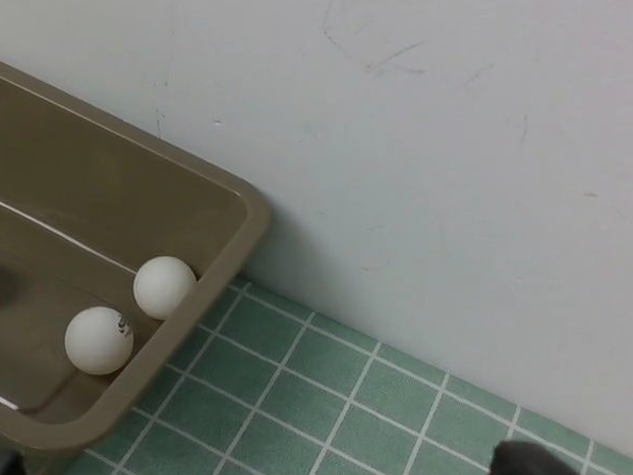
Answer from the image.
<question>Looking at the round white table tennis ball at (97, 331), how wide is it? Reply in plain English.</question>
<answer>In reality, the round white table tennis ball at (97, 331) is 0.039 m wide.</answer>
<question>What depth does the camera see the round white table tennis ball at (97, 331) at? Reply in plain English.</question>
<answer>The camera is separated from the round white table tennis ball at (97, 331) by 0.552 m.</answer>
